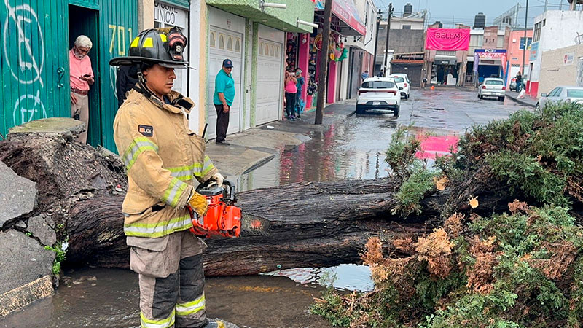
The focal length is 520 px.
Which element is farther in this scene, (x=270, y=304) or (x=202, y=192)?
(x=270, y=304)

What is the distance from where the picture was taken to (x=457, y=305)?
10.0ft

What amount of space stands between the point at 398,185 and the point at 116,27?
17.7 ft

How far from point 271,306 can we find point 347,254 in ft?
2.45

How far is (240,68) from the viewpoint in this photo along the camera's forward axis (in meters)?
13.4

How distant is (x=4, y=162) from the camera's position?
442 centimetres

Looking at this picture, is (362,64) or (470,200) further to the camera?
(362,64)

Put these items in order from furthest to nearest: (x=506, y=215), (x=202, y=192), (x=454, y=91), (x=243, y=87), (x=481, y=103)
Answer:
(x=454, y=91)
(x=481, y=103)
(x=243, y=87)
(x=506, y=215)
(x=202, y=192)

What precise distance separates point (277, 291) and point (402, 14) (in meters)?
78.6

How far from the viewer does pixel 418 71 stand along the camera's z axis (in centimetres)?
6378

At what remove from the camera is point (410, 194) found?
3939 millimetres

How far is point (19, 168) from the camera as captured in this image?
4.42 meters

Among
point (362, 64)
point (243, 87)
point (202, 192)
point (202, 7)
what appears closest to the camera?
point (202, 192)

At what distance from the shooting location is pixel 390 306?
3541 mm

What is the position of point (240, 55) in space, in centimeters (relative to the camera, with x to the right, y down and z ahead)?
(-130, -279, 1334)

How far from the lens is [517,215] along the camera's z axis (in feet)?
11.6

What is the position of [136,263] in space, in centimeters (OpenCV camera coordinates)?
(-86, 55, 287)

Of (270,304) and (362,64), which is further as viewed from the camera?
(362,64)

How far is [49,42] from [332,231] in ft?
14.5

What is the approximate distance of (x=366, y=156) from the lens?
11.6 meters

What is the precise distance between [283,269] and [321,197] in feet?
2.26

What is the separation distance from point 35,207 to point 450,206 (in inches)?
128

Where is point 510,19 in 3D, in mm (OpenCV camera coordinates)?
(30269, -19994, 71625)
